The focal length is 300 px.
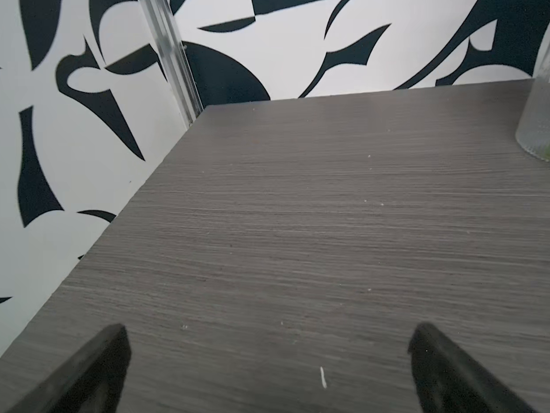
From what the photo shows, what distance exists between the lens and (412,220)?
0.26 metres

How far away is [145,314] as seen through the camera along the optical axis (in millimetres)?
242

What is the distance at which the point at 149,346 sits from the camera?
22.2 cm

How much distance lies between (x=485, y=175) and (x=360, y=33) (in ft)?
0.88

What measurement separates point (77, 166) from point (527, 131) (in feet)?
1.61

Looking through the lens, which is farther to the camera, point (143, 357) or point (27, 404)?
point (143, 357)

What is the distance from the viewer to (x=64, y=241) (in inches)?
13.81

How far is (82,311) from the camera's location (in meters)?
0.26

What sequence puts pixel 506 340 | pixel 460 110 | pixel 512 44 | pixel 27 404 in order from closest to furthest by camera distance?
pixel 27 404 < pixel 506 340 < pixel 460 110 < pixel 512 44

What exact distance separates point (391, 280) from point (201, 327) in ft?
0.47

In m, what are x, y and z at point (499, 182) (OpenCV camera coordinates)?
(0.198, -0.021, 0.268)

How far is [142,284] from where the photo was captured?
0.27 m

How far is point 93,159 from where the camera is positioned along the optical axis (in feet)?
1.25

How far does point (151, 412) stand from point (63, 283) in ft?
0.53

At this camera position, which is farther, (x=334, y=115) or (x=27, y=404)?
(x=334, y=115)

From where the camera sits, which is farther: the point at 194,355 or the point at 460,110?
the point at 460,110

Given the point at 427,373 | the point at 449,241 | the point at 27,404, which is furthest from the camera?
the point at 449,241

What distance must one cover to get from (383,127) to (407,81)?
141mm

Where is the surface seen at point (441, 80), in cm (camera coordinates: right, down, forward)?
(25.2, -18.0, 44.1)

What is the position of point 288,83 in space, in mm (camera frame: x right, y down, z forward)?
(23, -201, 496)

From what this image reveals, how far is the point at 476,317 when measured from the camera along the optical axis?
0.20 meters

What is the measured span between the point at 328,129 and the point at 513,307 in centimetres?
26.1

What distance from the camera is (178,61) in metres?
0.50
